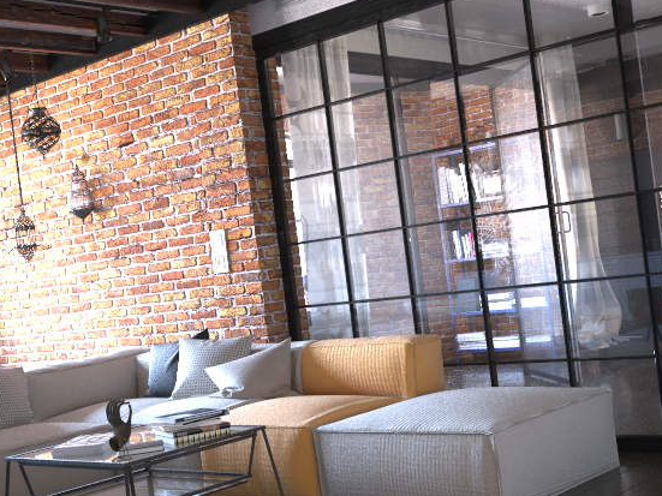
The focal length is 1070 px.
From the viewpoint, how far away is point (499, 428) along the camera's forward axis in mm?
4060

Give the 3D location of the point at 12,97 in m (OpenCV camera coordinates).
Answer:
(-2.32, -1.10, 7.63)

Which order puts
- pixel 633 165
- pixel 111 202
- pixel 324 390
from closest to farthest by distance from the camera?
pixel 633 165, pixel 324 390, pixel 111 202

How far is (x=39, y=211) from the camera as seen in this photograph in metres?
7.52

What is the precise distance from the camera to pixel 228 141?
6302 mm

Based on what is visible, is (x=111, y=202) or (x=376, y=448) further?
(x=111, y=202)

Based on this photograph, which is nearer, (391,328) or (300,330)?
(391,328)

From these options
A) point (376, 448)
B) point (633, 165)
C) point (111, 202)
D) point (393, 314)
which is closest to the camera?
point (376, 448)

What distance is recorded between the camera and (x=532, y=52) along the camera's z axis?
208 inches

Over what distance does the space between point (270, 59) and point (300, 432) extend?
8.53 ft

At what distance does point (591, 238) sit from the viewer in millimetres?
5146

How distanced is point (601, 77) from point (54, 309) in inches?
165

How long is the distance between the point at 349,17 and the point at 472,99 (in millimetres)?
907

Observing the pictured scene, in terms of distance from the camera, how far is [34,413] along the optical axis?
5.86m

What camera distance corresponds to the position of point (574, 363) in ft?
17.2

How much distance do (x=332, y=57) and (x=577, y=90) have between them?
1.49 metres

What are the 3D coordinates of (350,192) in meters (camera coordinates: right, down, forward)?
(0.10, -0.31, 6.02)

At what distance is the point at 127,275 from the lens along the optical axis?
22.8ft

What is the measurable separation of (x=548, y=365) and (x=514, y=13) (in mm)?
1727

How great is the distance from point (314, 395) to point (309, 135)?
5.55 ft

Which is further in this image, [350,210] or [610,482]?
[350,210]

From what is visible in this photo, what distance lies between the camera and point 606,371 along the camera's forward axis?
5.14 metres

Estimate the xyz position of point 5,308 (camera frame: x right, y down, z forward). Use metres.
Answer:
(-2.46, 0.45, 7.86)
